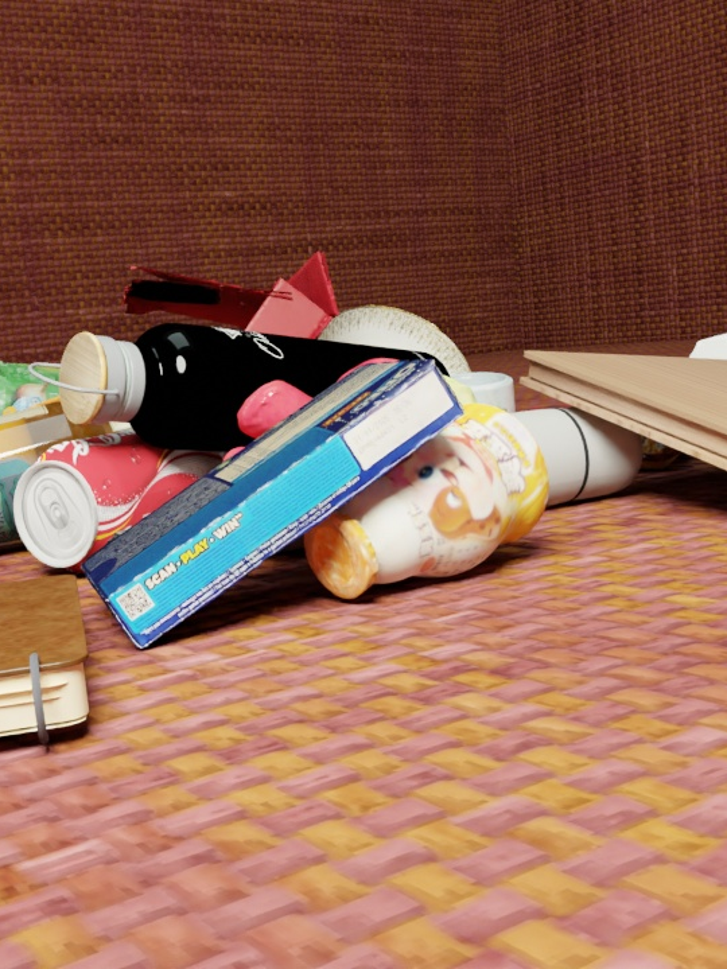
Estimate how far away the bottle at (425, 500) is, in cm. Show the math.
Edge pixels: (334, 596), (533, 436)
True size across the line of sight ≈ 10.4 cm
Size in the image = √((533 − 334)² + (596 − 436)²) = 255 px
Focal length ≈ 1240 px
Depth = focal length × true size ÷ size in the image = 1240 × 10.4 ÷ 255 = 50.6 cm
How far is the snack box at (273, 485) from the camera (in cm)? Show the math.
Edge pixels: (109, 608), (439, 372)
True size across the line of sight ≈ 15.8 cm
Size in the image = √((439 − 109)² + (608 − 372)²) = 406 px
Depth = focal length × true size ÷ size in the image = 1240 × 15.8 ÷ 406 = 48.3 cm
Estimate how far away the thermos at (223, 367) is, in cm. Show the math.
Edge pixels: (59, 377), (432, 356)
True size across the line of sight ≈ 18.8 cm
Size in the image = √((432 − 59)² + (377 − 356)²) = 374 px
Depth = focal length × true size ÷ size in the image = 1240 × 18.8 ÷ 374 = 62.3 cm
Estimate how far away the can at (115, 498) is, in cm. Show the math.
Edge pixels: (47, 566), (200, 452)
True size across the line of sight ≈ 9.6 cm
Size in the image = √((200 − 47)² + (566 − 452)²) = 191 px
Depth = focal length × true size ÷ size in the image = 1240 × 9.6 ÷ 191 = 62.3 cm
